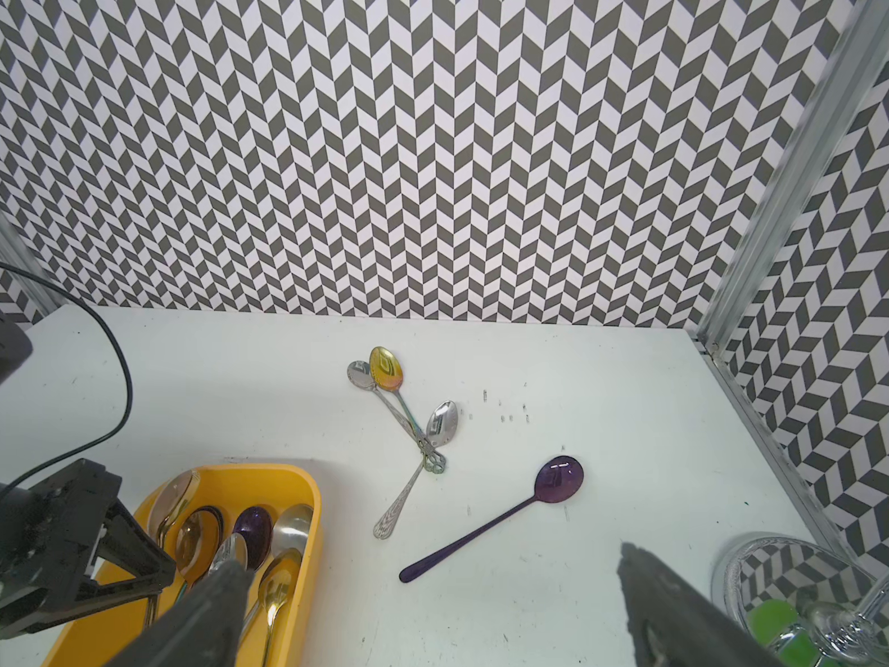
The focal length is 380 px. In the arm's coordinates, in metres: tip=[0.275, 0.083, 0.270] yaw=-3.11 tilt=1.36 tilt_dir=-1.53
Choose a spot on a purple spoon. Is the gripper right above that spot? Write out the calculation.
Purple spoon: pixel (486, 527)
Going straight down, the gripper lands: below the picture
Error right in the picture ≈ 0.068 m
Error up in the picture ≈ 0.149 m
Picture right, in the arm's axes = (cos(yaw), sin(yaw)) = (cos(-3.11), sin(-3.11)) = (-1.000, -0.032)
Picture up, in the arm's axes = (-sin(yaw), cos(yaw)) = (0.032, -1.000)
Move = error right × picture right + error up × picture up = 0.068 × (-1.000, -0.032) + 0.149 × (0.032, -1.000) = (-0.063, -0.151) m
Goal = tip + move = (0.275, 0.083) + (-0.063, -0.151) = (0.212, -0.068) m
Distance to move = √((-0.063)² + (-0.151)²) = 0.164 m
Lined up (within 0.02 m)? 0.164 ≥ 0.02, so no
